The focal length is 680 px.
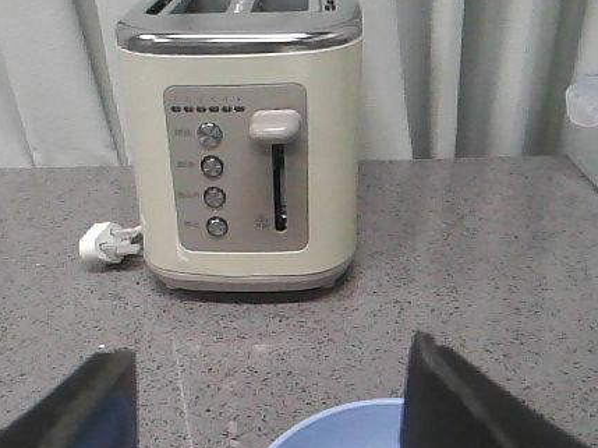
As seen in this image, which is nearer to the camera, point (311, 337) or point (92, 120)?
point (311, 337)

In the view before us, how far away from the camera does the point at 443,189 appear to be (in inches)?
24.53

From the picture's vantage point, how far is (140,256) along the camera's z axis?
525 millimetres

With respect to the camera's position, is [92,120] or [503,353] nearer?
[503,353]

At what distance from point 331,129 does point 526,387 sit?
0.18 m

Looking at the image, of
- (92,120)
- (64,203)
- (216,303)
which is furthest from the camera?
(92,120)

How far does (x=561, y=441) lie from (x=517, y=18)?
625 mm

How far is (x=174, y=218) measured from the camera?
432mm

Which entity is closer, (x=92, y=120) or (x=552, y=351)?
(x=552, y=351)

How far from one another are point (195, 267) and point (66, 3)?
316mm

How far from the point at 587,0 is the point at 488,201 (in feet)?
0.72

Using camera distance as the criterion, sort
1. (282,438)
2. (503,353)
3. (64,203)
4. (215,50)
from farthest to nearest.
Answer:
1. (64,203)
2. (503,353)
3. (215,50)
4. (282,438)

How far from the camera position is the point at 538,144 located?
0.71 metres

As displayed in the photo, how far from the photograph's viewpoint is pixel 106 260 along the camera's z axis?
19.58 inches

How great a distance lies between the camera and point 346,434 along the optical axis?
0.30 m

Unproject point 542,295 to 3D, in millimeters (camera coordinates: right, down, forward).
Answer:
(164, 48, 471)

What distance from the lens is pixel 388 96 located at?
2.171 ft

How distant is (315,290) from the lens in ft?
1.57

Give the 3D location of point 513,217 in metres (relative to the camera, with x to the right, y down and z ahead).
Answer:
(0.176, -0.006, 0.572)

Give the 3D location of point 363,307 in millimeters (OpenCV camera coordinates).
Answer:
(43, 56, 461)

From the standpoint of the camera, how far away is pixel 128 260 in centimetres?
51.9

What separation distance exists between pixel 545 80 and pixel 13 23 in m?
0.51

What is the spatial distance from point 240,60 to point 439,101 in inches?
13.11
